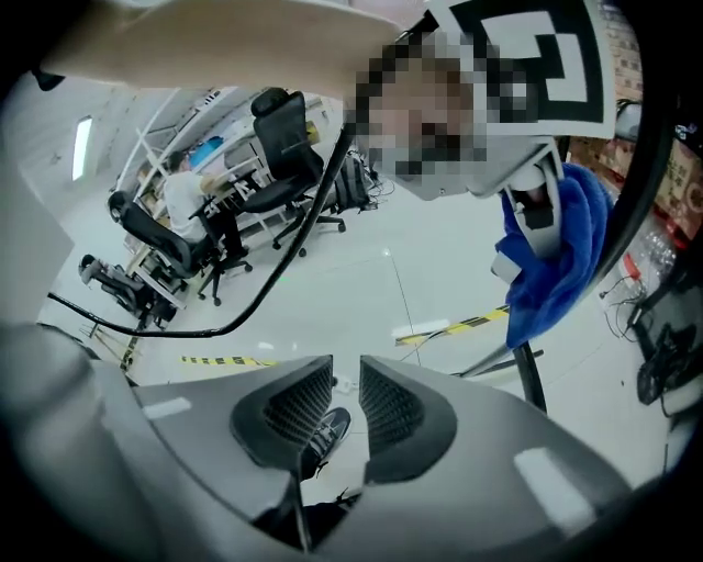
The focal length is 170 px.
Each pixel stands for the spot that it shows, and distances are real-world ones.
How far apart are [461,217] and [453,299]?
59.9 cm

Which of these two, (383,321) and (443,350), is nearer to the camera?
(443,350)

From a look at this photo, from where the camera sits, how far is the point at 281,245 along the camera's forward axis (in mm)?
1288

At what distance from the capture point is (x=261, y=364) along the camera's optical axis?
25.52 inches

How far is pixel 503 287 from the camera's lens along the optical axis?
1.746 feet

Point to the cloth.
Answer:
[565, 256]

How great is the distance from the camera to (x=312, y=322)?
72.7 cm

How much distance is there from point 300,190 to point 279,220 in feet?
3.13

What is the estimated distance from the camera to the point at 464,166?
0.07 m

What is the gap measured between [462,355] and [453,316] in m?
0.15

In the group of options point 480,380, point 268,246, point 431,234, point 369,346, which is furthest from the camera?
point 268,246

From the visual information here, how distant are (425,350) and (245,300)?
3.462 ft

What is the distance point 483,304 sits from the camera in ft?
1.73

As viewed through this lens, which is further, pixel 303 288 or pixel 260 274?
pixel 260 274

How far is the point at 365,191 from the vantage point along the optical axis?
1241 millimetres

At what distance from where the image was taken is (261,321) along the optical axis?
2.715 ft

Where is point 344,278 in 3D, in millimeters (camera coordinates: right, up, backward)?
(-21, 6, -844)

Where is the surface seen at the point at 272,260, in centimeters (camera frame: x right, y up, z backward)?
(-56.5, 14.0, -118.5)
